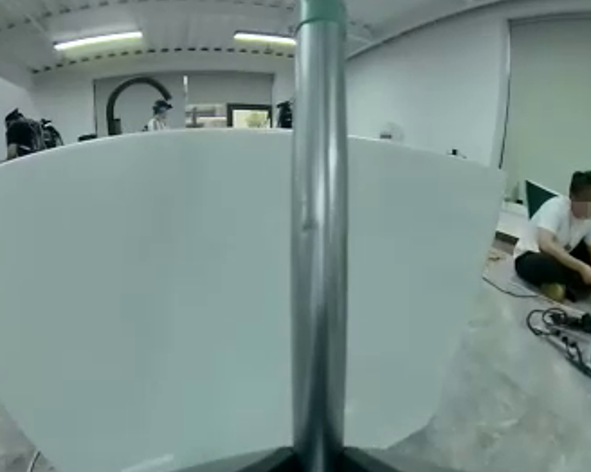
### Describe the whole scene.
This is a wide, distorted view of an indoor room with pale walls. A large, smooth whitish surface fills much of the view, with a shiny metal pole standing in front of it. A person in a white top sits on the floor to the right, and other figures are partly visible in the background.

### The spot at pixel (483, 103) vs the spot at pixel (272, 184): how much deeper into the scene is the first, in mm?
2453 mm.

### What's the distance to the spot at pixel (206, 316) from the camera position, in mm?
226 mm.

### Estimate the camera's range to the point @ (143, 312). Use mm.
204 mm.

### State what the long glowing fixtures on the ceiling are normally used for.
Lighting the room.

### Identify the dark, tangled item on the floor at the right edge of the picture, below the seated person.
It looks like a bundle of black cables or cable-like equipment.

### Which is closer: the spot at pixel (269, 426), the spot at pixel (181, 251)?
The spot at pixel (181, 251).

